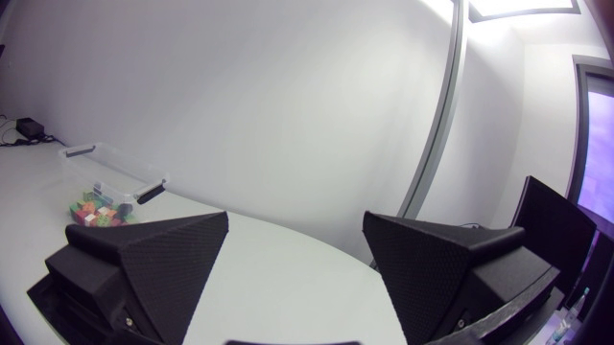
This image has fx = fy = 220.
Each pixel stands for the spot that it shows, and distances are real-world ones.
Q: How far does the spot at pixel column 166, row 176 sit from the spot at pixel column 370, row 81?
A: 771 mm
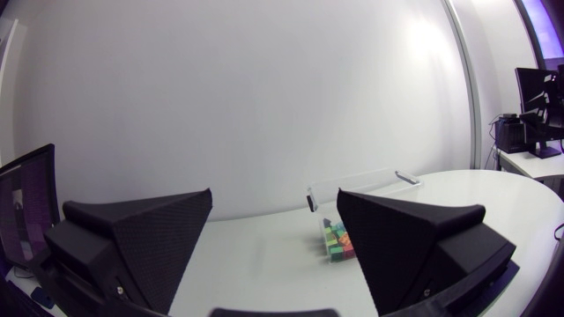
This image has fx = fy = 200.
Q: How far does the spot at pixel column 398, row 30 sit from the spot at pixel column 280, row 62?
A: 712 mm
